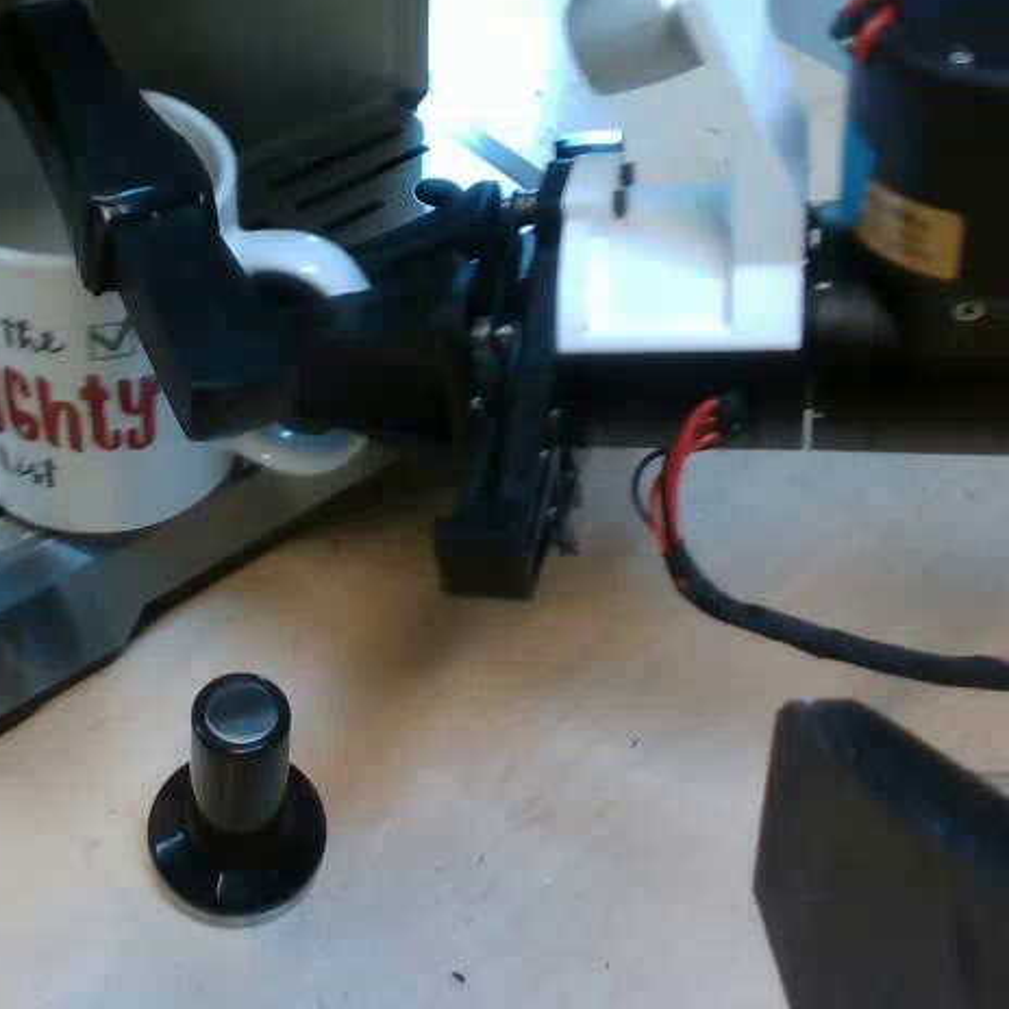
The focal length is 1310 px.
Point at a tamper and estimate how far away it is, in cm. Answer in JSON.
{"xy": [238, 803], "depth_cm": 33.7}
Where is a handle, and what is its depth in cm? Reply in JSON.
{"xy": [314, 259], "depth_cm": 32.5}
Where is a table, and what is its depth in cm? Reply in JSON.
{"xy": [553, 770], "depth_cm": 39.8}
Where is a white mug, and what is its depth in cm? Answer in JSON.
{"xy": [42, 379], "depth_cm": 32.5}
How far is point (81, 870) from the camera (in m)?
0.367
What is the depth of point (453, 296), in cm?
30.4
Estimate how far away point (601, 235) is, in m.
0.298
